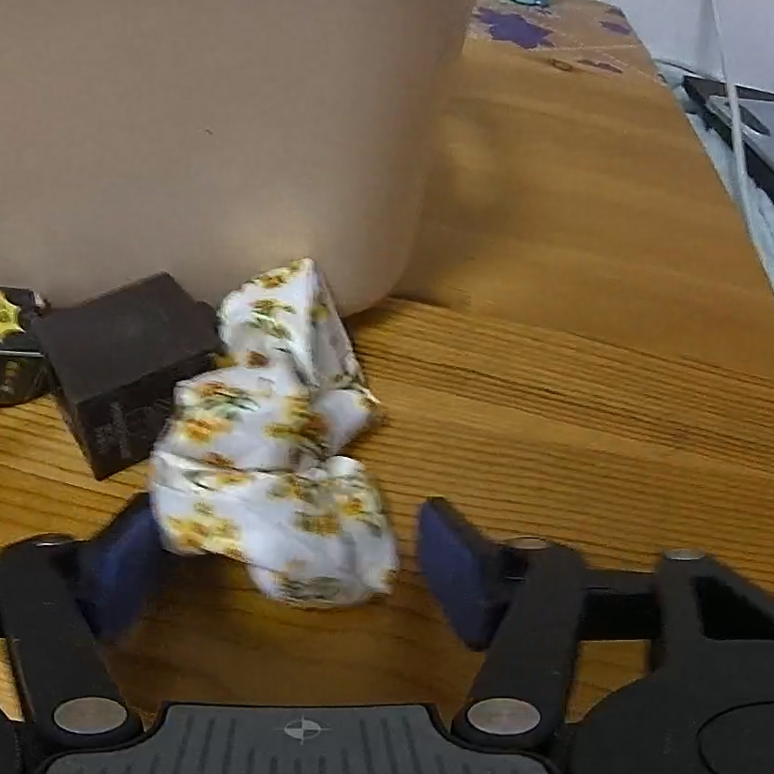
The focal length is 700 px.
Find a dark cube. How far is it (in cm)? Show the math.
Pixel: (120, 349)
Edges: (59, 401), (218, 345)
Span in the image = sqrt((218 - 59)^2 + (401 - 345)^2) = 169 px
Real span: about 4.0 cm
Distance from the camera = focal length * real span / span in the image = 700 * 4.0 / 169 = 16.6 cm
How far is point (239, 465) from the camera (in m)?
0.133
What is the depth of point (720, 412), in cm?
20.1
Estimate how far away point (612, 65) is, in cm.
41.6
